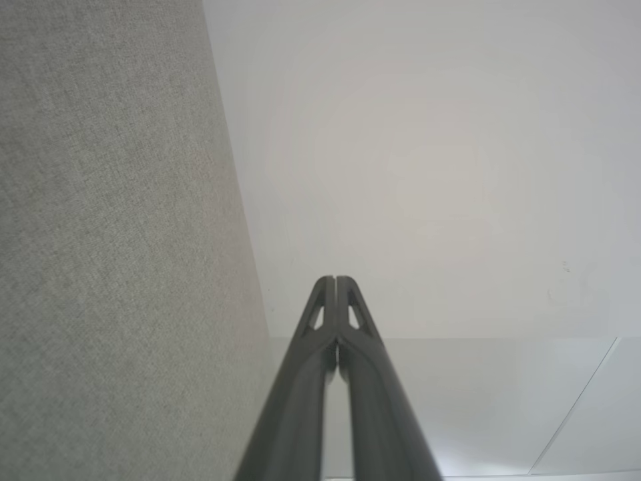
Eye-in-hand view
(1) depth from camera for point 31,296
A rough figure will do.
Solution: Somewhere near 0.14 m.
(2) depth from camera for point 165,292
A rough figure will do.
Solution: Somewhere near 0.23 m.
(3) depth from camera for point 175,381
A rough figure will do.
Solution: Somewhere near 0.24 m.
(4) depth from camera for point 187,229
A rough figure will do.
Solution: Somewhere near 0.26 m.
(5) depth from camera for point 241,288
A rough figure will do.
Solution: Somewhere near 0.36 m.
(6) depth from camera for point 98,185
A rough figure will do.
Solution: Somewhere near 0.17 m.
